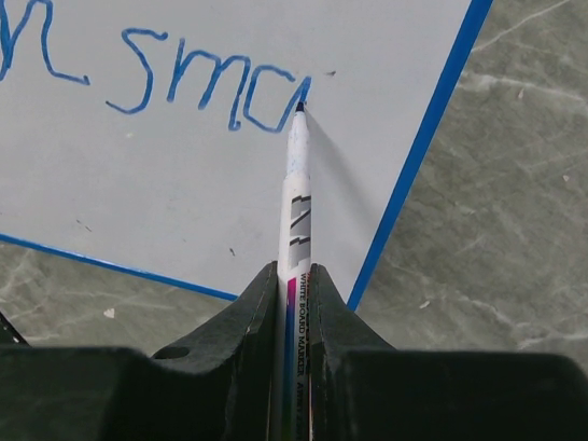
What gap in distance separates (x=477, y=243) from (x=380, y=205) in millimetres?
196

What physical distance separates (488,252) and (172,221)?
0.256m

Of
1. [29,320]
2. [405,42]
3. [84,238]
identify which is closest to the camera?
[405,42]

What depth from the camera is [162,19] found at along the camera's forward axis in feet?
0.485

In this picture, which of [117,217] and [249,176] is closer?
[249,176]

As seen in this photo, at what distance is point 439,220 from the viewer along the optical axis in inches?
13.41

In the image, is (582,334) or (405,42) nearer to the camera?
(405,42)

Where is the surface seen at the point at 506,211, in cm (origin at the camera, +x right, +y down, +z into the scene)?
(17.4, -0.7, 33.7)

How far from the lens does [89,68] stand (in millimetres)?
165

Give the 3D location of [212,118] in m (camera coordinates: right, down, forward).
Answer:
(-0.032, -0.040, 0.168)

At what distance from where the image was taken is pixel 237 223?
0.665 feet

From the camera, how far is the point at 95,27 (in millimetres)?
154

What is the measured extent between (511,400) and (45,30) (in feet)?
0.614

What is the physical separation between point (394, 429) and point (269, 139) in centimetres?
14.9

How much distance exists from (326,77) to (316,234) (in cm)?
7.6

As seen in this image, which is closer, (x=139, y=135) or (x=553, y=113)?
(x=139, y=135)

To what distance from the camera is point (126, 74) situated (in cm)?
16.4

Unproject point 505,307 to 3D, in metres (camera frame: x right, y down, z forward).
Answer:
(0.174, 0.072, 0.340)

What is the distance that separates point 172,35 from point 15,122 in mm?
89

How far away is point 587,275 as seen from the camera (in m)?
0.335

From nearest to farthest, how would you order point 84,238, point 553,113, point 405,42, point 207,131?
point 405,42, point 207,131, point 84,238, point 553,113

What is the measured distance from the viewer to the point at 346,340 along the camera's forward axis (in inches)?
3.31

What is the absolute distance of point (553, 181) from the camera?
0.334 m
